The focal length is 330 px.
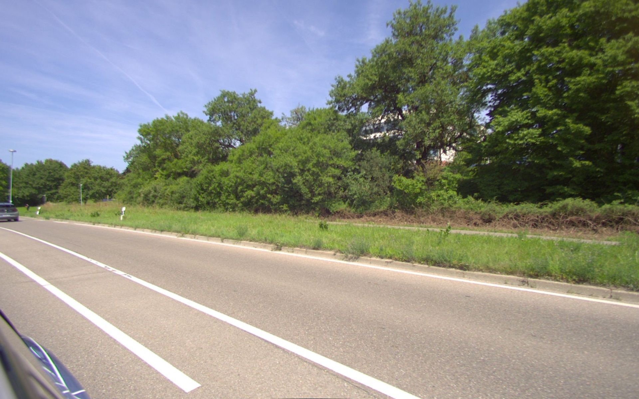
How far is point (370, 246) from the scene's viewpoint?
780cm

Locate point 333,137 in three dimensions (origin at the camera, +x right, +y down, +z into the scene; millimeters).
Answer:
(1023, -3126, 17587)

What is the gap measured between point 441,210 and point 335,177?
5816 millimetres

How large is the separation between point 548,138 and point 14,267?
15.8m

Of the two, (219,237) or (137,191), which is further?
(137,191)

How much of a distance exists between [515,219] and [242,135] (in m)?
25.9

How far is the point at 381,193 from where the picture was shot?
18001 mm

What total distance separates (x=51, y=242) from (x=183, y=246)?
6011 mm

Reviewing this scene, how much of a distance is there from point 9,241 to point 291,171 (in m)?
12.2

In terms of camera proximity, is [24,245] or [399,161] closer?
[24,245]

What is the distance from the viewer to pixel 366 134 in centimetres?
2028

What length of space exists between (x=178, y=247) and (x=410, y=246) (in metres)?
7.43

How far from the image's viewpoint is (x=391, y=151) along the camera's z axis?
776 inches

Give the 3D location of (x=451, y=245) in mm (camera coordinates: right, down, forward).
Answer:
(3034, 1021, 7340)

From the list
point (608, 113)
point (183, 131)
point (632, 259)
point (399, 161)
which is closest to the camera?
point (632, 259)

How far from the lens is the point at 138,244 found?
11527 millimetres

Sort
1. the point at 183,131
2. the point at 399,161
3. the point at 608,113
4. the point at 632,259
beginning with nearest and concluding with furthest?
the point at 632,259
the point at 608,113
the point at 399,161
the point at 183,131

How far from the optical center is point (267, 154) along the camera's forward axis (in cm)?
2249

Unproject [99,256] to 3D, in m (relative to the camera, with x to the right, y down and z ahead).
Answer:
(-5.84, 1.54, 9.02)

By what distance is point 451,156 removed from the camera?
2116 cm

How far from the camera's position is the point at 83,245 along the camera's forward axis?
1179cm

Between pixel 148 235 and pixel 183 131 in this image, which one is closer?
pixel 148 235

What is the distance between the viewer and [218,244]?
36.6 feet
